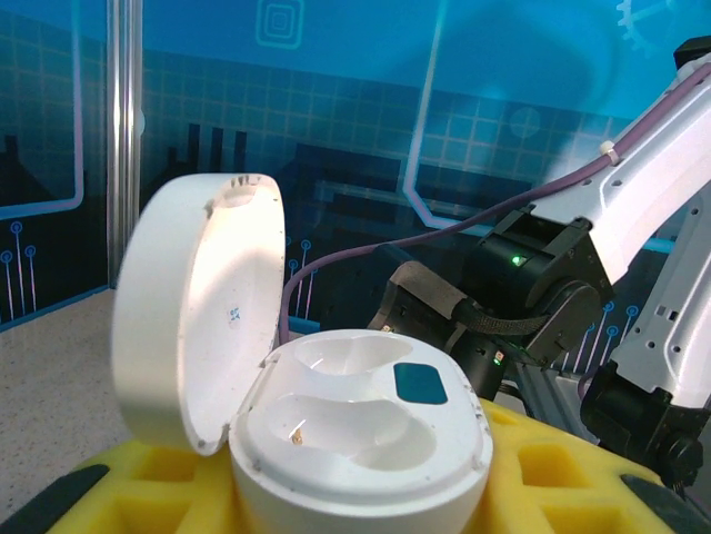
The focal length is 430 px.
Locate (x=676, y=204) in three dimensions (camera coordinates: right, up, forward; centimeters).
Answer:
(21.0, 4.1, 28.0)

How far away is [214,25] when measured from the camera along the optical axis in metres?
0.686

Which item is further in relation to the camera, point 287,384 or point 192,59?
point 192,59

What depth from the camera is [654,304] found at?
0.373 m

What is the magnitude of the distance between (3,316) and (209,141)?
401mm

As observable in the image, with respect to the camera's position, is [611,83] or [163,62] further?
[163,62]

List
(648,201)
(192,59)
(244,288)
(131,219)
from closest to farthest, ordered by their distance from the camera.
(244,288) < (648,201) < (192,59) < (131,219)

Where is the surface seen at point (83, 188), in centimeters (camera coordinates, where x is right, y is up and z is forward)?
(-44.8, 12.8, 70.7)

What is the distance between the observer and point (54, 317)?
632 mm

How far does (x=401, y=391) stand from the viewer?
67 mm

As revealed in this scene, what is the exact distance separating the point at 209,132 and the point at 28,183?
0.894 ft

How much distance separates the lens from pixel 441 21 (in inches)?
24.69

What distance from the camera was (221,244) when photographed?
0.073 metres

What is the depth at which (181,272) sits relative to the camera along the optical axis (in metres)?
0.051

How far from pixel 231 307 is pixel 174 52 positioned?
0.774 m

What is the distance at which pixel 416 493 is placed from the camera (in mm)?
51

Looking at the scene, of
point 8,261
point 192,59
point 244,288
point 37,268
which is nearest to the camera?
point 244,288

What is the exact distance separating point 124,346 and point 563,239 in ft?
0.842

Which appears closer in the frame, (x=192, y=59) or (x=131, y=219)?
(x=192, y=59)

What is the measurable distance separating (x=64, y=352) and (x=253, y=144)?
0.413 meters

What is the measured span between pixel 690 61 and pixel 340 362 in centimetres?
37.6

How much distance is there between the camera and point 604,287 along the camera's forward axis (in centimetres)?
26.3

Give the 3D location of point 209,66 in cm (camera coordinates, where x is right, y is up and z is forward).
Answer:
(-24.0, 32.8, 70.4)
